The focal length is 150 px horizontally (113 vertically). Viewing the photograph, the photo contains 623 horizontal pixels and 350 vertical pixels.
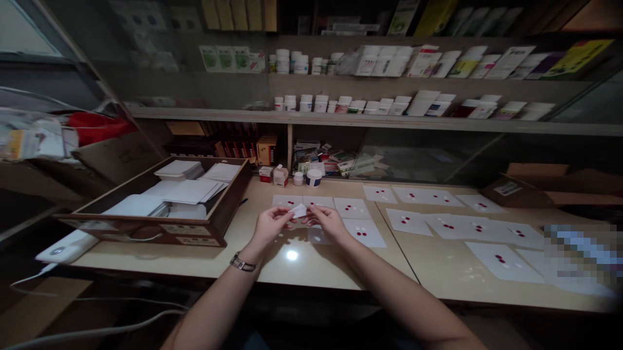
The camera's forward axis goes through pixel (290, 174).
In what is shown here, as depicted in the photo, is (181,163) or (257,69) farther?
(181,163)

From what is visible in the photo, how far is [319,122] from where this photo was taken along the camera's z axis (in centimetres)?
44.3

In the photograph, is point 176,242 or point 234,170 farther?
point 234,170

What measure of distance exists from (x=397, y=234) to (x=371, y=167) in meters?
0.329

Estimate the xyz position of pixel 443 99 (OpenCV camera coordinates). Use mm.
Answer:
(402, -260, 404)

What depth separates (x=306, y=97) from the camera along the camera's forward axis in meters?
0.432

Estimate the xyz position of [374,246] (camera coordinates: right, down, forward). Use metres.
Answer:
(0.213, 0.245, 0.390)

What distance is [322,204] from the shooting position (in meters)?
0.508

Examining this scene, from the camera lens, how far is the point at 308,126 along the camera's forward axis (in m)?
0.807

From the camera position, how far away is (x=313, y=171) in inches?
21.22

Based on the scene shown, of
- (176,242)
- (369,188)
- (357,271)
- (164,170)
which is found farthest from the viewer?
(369,188)

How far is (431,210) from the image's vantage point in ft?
1.637

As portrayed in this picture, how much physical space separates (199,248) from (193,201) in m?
0.152

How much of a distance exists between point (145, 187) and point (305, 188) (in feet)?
1.688

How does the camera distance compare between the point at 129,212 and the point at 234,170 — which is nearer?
the point at 129,212

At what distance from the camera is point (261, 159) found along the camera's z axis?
0.685 metres

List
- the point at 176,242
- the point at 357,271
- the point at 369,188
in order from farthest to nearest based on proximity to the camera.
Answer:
the point at 369,188 → the point at 176,242 → the point at 357,271

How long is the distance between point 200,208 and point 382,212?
531 mm

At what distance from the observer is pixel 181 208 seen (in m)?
0.417

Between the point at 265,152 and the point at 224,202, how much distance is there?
352 mm

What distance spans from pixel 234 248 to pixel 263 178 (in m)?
0.309

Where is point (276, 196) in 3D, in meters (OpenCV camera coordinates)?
(-0.045, 0.107, 0.534)

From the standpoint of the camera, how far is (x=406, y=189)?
1.935 ft
